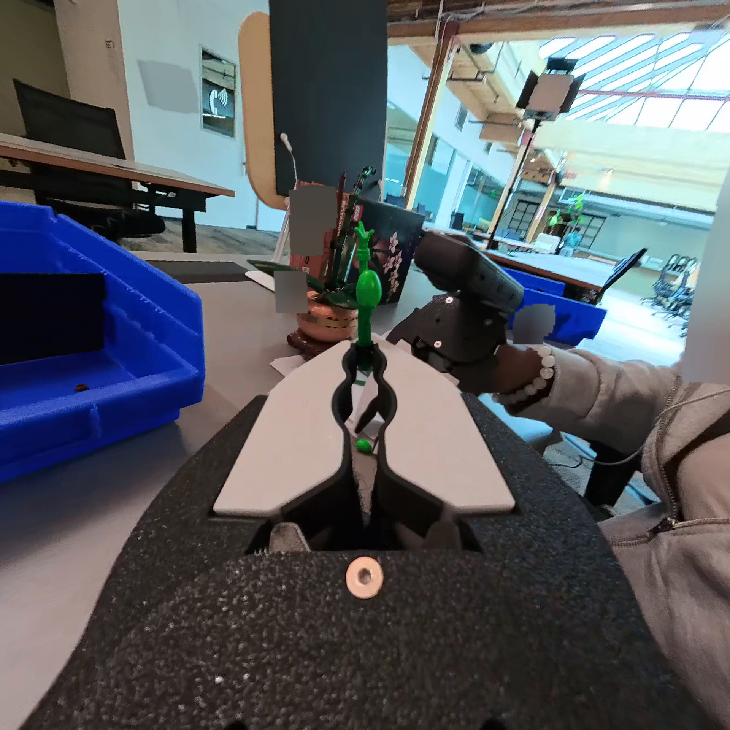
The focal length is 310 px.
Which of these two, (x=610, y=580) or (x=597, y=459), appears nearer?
(x=610, y=580)

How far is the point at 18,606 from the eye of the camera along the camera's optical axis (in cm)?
13.2

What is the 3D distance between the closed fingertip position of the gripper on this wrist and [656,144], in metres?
6.814

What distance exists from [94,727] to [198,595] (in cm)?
1.5

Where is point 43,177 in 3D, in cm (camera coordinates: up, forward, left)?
(76.5, 125.1, 131.2)

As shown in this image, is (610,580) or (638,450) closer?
(610,580)

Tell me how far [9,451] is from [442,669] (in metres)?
0.212

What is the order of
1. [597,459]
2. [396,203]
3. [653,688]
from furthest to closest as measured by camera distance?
[396,203] → [597,459] → [653,688]

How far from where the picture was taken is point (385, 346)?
0.120m

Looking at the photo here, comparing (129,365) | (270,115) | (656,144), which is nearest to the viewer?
(129,365)

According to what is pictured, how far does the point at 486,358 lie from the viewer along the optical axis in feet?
0.783

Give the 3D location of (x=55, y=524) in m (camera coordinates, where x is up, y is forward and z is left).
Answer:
(-0.084, 0.162, 0.164)

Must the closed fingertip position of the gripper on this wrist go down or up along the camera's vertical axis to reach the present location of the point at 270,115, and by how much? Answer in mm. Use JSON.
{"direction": "up", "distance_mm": 356}

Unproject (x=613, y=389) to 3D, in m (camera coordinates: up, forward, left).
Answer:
(-0.026, 0.323, -0.262)

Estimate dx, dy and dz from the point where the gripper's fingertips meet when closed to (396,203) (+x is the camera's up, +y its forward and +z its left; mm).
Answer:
(2130, 3905, -420)

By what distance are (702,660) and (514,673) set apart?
0.890 feet

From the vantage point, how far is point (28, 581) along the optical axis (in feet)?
0.458

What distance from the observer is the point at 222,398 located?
28.1 centimetres

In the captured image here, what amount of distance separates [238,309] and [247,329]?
7.1 centimetres

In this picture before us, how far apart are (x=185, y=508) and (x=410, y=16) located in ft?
19.964

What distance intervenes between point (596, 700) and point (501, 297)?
0.722ft

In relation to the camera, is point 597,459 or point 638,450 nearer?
point 638,450

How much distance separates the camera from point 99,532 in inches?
6.44

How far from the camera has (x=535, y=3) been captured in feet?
10.701

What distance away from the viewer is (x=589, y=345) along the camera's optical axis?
11.181 ft

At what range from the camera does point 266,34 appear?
0.419m

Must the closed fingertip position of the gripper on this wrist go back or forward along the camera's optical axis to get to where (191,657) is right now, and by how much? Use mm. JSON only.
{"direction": "back", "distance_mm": 102}
